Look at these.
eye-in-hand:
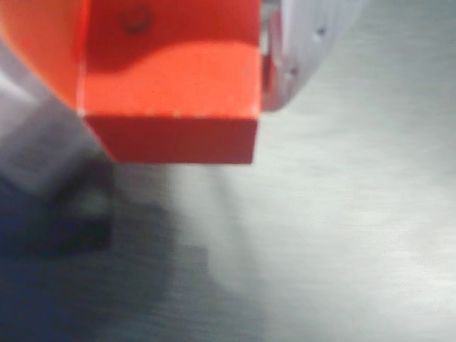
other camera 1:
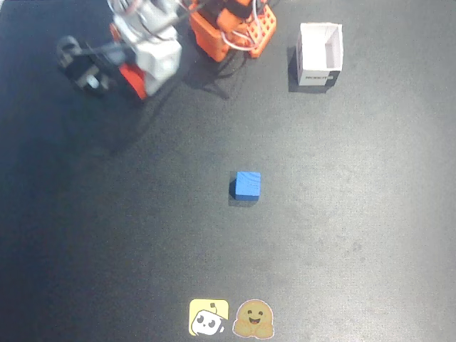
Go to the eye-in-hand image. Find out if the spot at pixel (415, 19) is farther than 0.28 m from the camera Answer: no
